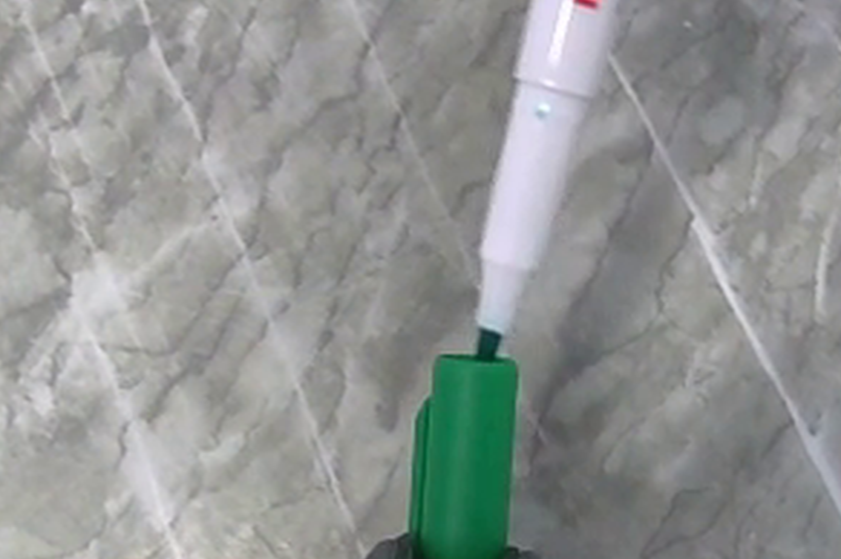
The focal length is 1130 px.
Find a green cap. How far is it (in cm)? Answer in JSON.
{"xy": [468, 419], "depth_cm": 13.9}
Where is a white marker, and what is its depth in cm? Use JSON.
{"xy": [568, 30], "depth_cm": 12.5}
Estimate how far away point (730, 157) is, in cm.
20.1
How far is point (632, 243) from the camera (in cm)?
19.8
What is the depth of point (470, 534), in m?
0.141
